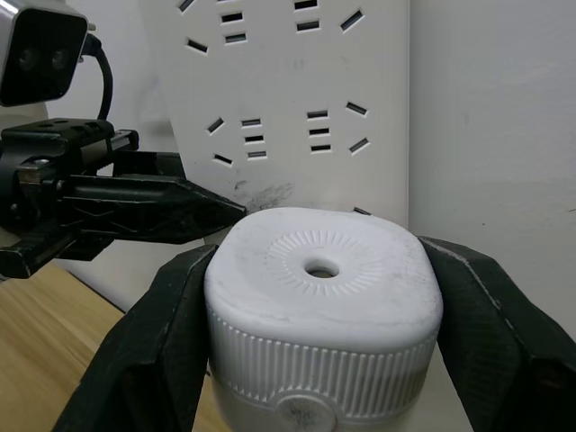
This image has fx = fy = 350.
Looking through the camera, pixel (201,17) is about 10.2 centimeters away.
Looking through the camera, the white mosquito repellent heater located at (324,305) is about 7.2 centimeters away.
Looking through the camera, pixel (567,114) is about 10.8 centimeters away.
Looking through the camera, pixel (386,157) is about 11.6 centimeters away.
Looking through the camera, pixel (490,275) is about 7.1 centimeters away.
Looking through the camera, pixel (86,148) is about 13.7 centimeters away.
